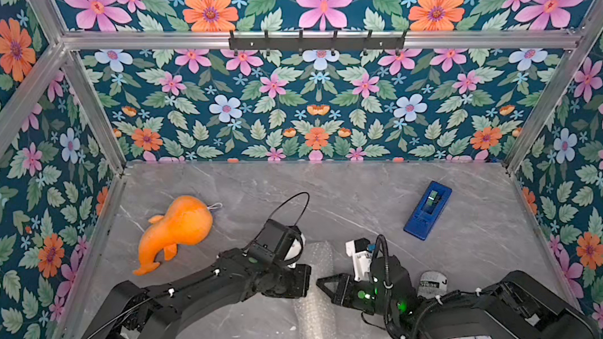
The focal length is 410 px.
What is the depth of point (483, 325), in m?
0.526
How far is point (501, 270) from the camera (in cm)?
102.8
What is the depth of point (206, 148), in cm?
122.2
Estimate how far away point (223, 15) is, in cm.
91.9
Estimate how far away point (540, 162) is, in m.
1.142
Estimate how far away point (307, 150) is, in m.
1.234
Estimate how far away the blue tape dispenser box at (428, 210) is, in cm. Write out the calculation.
Actual size ≈ 16.4 cm
Opposite edges: (413, 236), (442, 183)
Size in the image = √((442 - 413)² + (236 - 183)²) = 60 px
Distance from the camera = focal length · actual size / size in the image = 410 · 16.4 / 60 = 112.1 cm
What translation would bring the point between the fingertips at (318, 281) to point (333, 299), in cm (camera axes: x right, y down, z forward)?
2.5, 1.8, -9.0
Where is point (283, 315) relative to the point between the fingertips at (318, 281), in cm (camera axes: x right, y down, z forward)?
-7.7, 7.8, 1.2
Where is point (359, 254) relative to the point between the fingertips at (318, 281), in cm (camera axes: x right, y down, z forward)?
8.4, -6.8, -5.2
